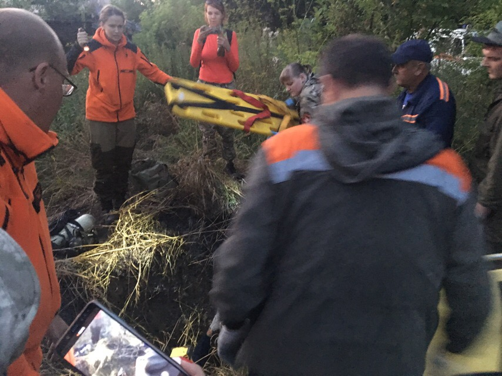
### The gray glove located at (231, 342) is how far from the camera? Report lengths in m. Tell me briefly.
Roughly 2.00 meters from the viewpoint.

### How far away does the grass clump located at (124, 256) sit from the point where this was shot? Report lengths in m. Answer in a sentence.
I'd say 3.30 meters.

